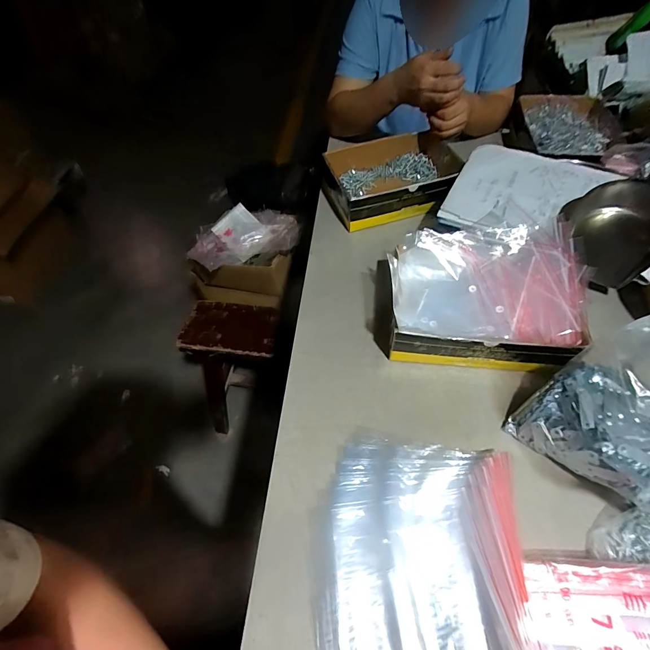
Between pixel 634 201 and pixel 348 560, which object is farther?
pixel 634 201

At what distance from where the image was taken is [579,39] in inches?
44.36

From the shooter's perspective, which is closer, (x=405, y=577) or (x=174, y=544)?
(x=405, y=577)

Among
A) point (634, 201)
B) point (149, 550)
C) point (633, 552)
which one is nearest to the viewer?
point (633, 552)

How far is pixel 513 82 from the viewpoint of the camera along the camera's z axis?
848 mm

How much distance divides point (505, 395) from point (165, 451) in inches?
49.06

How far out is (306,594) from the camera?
376mm

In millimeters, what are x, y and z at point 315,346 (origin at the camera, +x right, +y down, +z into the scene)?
(-16, 34, 561)

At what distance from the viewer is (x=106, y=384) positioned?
144.9 centimetres

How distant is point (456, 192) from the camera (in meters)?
0.623

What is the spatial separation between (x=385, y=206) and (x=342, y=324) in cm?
25.5

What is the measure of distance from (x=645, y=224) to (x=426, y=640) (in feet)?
2.056

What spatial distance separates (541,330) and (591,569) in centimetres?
26.8

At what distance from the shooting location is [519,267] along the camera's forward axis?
51.6 cm

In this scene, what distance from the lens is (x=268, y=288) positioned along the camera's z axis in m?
1.058

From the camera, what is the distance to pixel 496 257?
1.759 feet

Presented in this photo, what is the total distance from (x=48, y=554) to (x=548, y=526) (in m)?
0.498

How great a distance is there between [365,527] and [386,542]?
26 millimetres

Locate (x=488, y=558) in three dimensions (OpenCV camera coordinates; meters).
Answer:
(0.171, 0.244, 0.369)

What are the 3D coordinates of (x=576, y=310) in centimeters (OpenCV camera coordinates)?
(32.8, -1.9, 46.0)

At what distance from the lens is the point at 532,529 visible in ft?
1.254

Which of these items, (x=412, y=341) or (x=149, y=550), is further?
(x=149, y=550)

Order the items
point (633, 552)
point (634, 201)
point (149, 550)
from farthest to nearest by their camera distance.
point (149, 550)
point (634, 201)
point (633, 552)
